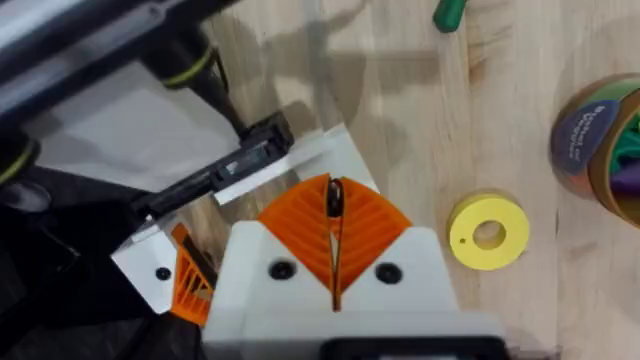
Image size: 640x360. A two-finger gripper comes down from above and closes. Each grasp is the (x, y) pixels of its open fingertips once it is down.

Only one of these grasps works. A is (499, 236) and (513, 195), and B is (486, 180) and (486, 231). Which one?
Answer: B

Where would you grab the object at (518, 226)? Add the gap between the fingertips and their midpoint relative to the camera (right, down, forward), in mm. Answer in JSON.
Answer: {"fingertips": [[447, 259], [483, 230]], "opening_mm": 54, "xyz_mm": [165, 82, 426]}

